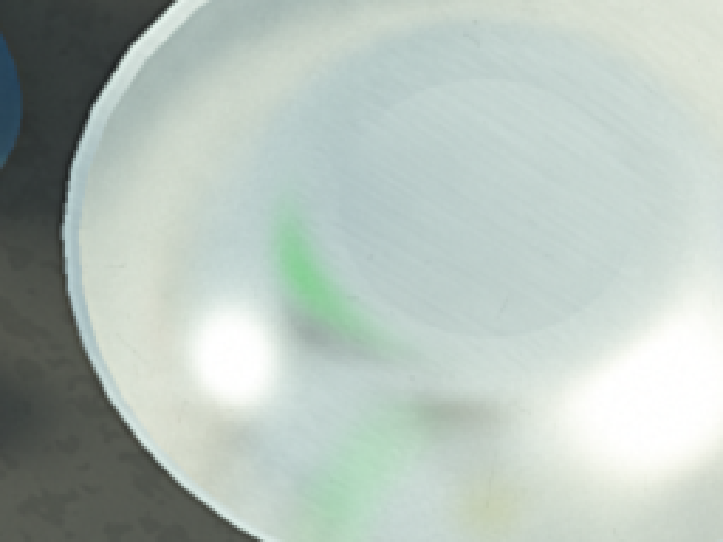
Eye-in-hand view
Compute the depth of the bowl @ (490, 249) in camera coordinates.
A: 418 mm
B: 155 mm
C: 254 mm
C
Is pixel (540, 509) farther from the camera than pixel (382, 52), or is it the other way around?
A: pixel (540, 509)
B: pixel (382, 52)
A
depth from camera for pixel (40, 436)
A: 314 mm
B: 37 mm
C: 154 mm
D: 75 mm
A
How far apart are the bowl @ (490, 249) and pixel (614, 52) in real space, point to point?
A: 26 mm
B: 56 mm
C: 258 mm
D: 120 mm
B
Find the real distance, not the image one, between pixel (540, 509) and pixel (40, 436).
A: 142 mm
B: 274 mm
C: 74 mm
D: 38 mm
A
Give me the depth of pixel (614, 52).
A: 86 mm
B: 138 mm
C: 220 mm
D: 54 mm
C
